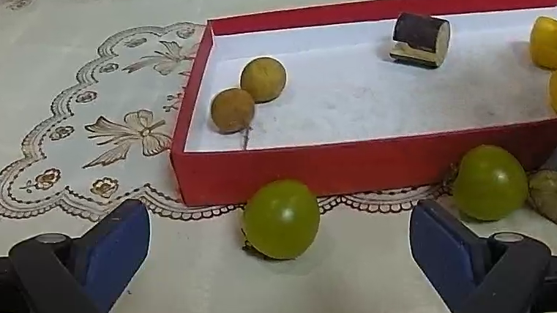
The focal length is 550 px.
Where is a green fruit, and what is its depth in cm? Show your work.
Location: (281, 218)
Endpoints: (280, 180), (280, 260)
Size in pixels = 260 − 180 = 80 px
Actual size ≈ 3.6 cm
Depth = focal length × actual size ÷ size in pixels = 550 × 3.6 ÷ 80 = 24.8 cm
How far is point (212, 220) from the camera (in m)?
0.266
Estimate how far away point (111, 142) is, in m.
0.340
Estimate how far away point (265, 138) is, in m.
0.326
